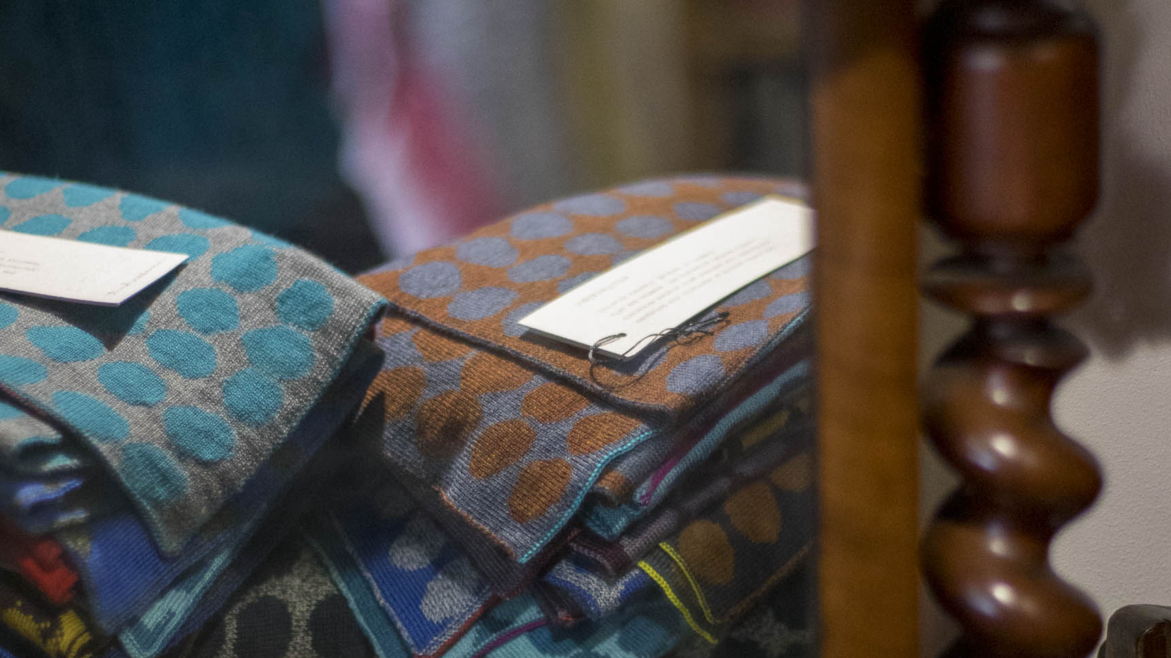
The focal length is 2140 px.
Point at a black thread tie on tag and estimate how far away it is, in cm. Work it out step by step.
Pixel: (656, 336)
Edges: (587, 367), (726, 314)
Size in pixels = √((726 - 587)² + (367 - 314)²) = 149 px
Actual size ≈ 6.2 cm
Distance from the camera = focal length · actual size / size in pixels = 2140 · 6.2 / 149 = 89.0 cm
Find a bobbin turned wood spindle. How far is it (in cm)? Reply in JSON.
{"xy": [1004, 385], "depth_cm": 75.1}
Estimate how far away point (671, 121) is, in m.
0.869
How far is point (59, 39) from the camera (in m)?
0.871
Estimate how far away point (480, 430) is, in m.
0.920
